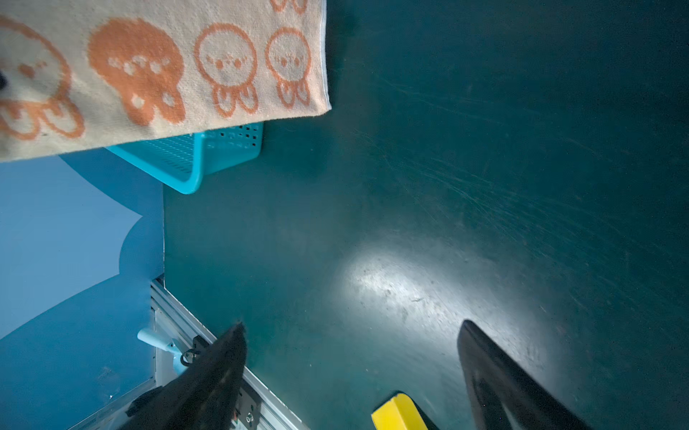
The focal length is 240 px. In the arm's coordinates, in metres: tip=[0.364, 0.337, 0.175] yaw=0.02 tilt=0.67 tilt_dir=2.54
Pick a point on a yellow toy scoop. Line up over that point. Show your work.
Yellow toy scoop: pixel (398, 415)
Where the gripper would land: (432, 243)
Error right in the image ≈ -0.028 m
Error up in the image ≈ -0.179 m
Image right, in the arm's axes = (cos(yaw), sin(yaw)) = (cos(0.02), sin(0.02)) = (1.000, 0.020)
Image up, in the arm's axes = (-sin(yaw), cos(yaw)) = (-0.020, 1.000)
Move = error right · image right + error up · image up = -0.028 · (1.000, 0.020) + (-0.179) · (-0.020, 1.000) = (-0.024, -0.180) m
New position = tip + move = (0.364, 0.337) + (-0.024, -0.180) = (0.340, 0.157) m
Length of the move = √((-0.024)² + (-0.180)²) = 0.182 m
Lined up before the move (within 0.02 m)? 0.182 ≥ 0.02, so no
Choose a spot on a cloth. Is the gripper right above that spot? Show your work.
Cloth: pixel (118, 70)
Where the gripper would land: (432, 243)
Error right in the image ≈ -0.155 m
Error up in the image ≈ 0.121 m
Image right, in the arm's axes = (cos(yaw), sin(yaw)) = (cos(0.02), sin(0.02)) = (1.000, 0.020)
Image up, in the arm's axes = (-sin(yaw), cos(yaw)) = (-0.020, 1.000)
Move = error right · image right + error up · image up = -0.155 · (1.000, 0.020) + 0.121 · (-0.020, 1.000) = (-0.157, 0.118) m
New position = tip + move = (0.364, 0.337) + (-0.157, 0.118) = (0.207, 0.455) m
Length of the move = √((-0.157)² + 0.118²) = 0.196 m
Lined up (within 0.02 m)? 0.196 ≥ 0.02, so no
